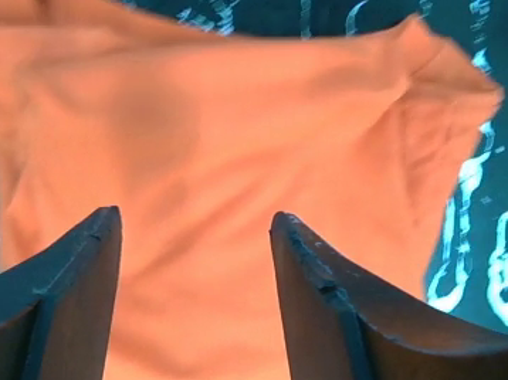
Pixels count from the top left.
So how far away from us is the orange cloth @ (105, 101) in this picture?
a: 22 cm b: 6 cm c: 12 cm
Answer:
a
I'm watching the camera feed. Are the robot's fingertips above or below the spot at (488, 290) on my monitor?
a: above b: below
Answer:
a
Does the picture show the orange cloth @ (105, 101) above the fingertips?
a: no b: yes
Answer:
b
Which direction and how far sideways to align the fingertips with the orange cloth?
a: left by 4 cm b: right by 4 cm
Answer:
a
